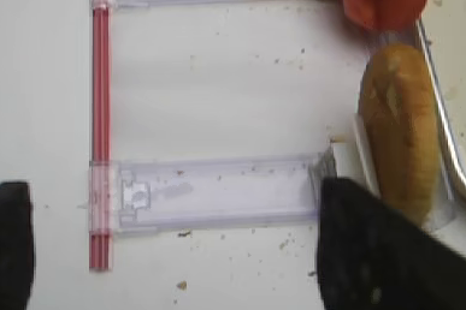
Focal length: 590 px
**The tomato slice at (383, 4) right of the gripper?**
yes

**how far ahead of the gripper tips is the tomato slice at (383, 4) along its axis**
~8.7 inches

